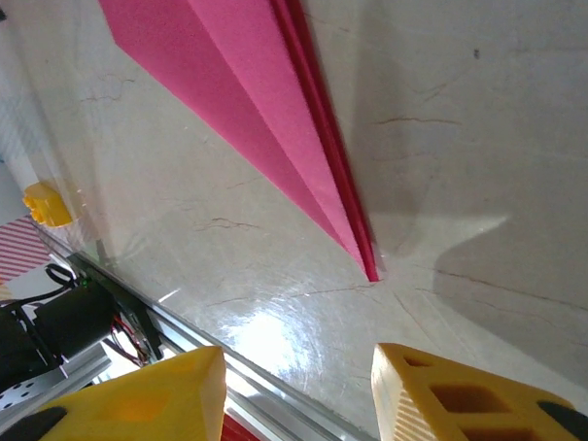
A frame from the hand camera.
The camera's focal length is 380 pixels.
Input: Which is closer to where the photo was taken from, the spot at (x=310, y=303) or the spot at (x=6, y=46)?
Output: The spot at (x=310, y=303)
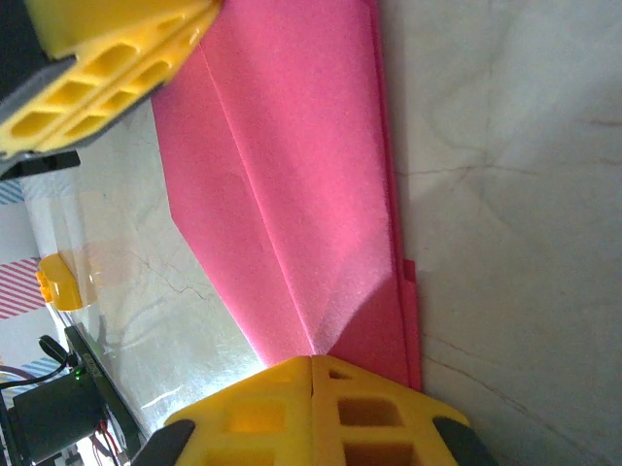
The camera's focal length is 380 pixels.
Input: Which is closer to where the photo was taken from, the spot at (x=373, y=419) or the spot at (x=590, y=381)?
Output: The spot at (x=590, y=381)
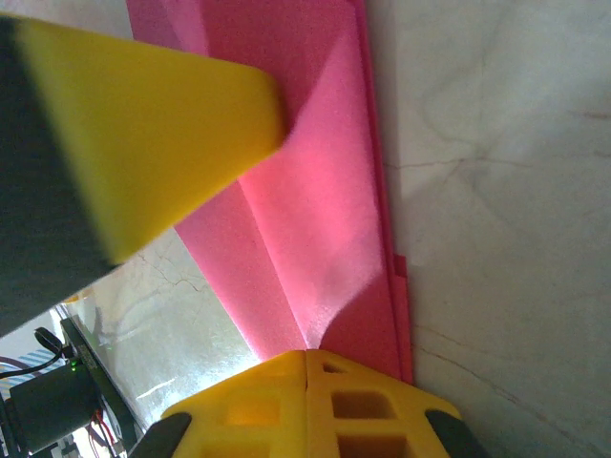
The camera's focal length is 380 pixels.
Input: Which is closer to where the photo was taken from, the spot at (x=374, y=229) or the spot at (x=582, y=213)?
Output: The spot at (x=582, y=213)
